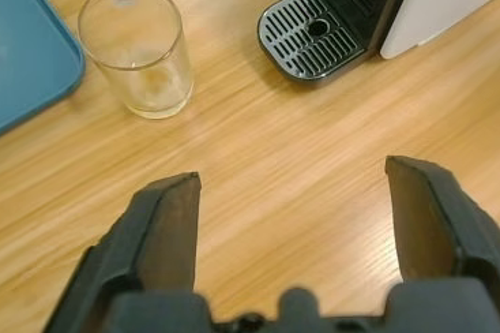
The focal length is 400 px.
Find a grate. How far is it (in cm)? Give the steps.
Position in the image: (308, 40)
Edges: (280, 1), (331, 72)
Size in the image = √((331 - 280)² + (72 - 1)²) = 87 px
Real size ≈ 8.2 cm
Depth = focal length × real size / size in the image = 400 × 8.2 / 87 = 37.7 cm
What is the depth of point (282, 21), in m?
0.364
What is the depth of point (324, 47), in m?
0.360
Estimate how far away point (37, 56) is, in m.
0.361
